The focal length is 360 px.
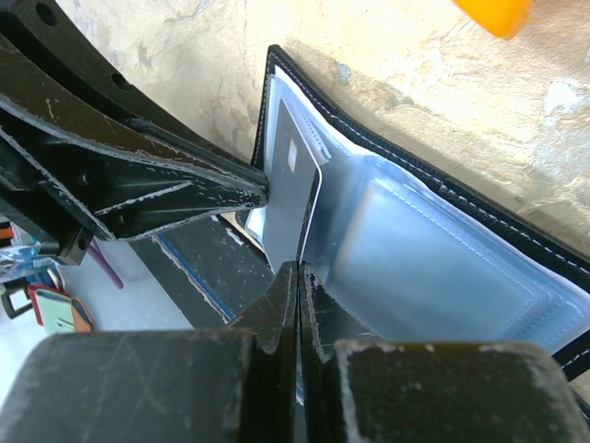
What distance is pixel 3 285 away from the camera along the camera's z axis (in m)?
1.341

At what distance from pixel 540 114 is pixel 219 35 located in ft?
0.525

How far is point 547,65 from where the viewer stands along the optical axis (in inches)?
3.83

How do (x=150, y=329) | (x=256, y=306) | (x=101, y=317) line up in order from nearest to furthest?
(x=256, y=306)
(x=150, y=329)
(x=101, y=317)

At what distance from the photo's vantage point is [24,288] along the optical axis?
1394 millimetres

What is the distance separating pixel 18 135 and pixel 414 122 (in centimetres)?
14.1

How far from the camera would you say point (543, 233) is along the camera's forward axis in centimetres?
10.6

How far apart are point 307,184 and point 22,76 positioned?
10.5 centimetres

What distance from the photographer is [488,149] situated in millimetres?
113

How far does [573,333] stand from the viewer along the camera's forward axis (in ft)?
0.344

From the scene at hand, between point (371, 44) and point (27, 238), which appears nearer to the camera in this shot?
point (371, 44)

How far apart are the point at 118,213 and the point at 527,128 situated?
0.173m

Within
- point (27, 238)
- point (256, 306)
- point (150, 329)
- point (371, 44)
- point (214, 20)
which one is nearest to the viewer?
point (256, 306)

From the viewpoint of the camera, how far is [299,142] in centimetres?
14.8

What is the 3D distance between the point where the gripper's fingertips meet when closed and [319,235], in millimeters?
20

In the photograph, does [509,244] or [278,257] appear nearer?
[509,244]

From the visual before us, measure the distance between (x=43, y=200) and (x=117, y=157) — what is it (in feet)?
0.152

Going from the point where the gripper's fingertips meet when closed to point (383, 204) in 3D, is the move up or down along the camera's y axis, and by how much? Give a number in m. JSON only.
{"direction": "up", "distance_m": 0.026}

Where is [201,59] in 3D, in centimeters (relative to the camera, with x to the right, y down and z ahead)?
(-5.9, -9.7, 20.9)

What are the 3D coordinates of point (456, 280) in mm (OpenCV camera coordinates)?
(53, 18, 124)

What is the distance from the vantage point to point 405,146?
132mm

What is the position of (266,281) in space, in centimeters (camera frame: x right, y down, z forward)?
(-2.1, 3.1, 21.2)

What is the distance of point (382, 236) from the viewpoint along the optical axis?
0.465 ft

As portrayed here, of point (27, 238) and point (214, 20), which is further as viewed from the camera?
point (27, 238)

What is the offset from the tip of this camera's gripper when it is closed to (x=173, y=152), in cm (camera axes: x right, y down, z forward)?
(-5.4, -5.0, 0.5)

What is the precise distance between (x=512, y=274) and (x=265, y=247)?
119 millimetres

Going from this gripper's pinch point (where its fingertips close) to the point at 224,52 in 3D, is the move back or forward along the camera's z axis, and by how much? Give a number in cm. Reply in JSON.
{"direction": "forward", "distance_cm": 4.3}
